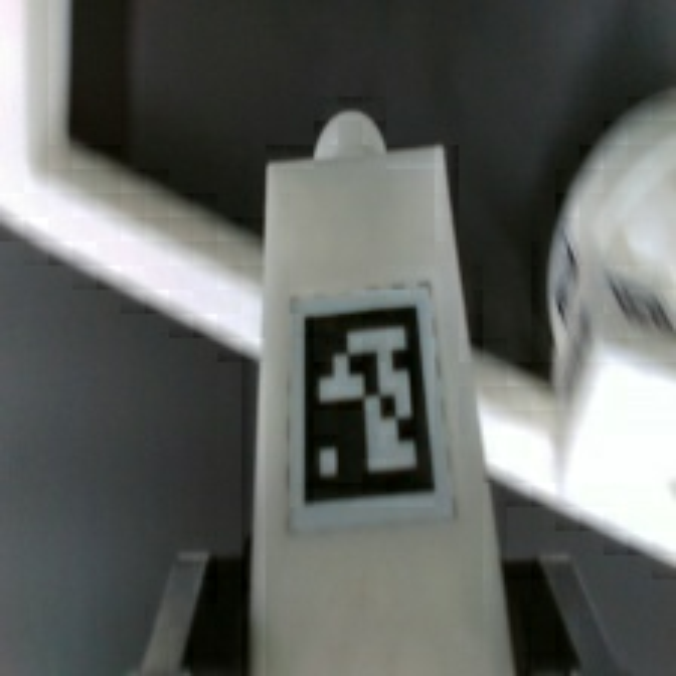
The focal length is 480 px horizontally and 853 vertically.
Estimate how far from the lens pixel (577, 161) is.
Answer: About 21.6 cm.
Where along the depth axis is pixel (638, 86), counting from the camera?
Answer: It's about 20.5 cm away.
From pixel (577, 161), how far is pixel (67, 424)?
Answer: The distance is about 29.1 cm.
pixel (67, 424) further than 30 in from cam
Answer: No.
